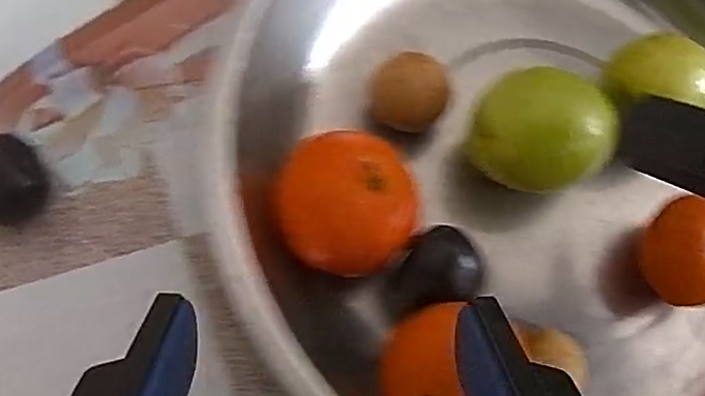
The width across the tangerine at (x=346, y=194) works out to 1.5in.
